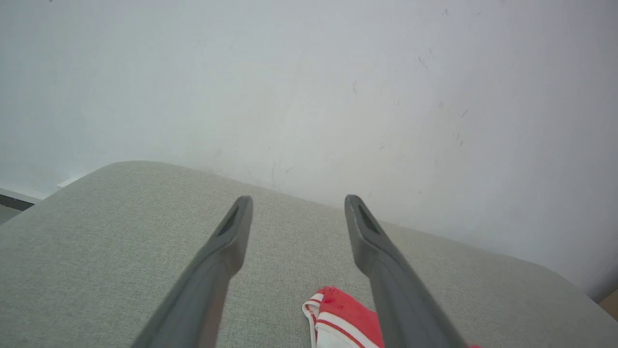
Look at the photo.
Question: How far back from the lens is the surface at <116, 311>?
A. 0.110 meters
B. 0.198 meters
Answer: B

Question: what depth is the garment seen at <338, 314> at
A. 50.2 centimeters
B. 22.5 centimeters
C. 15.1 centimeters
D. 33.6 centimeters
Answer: B

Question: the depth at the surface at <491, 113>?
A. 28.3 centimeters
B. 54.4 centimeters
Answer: B

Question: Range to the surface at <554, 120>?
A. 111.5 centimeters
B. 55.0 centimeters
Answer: B

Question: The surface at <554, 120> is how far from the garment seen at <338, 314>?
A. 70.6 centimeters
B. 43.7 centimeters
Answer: A

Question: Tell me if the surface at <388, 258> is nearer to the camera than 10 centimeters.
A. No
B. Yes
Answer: B

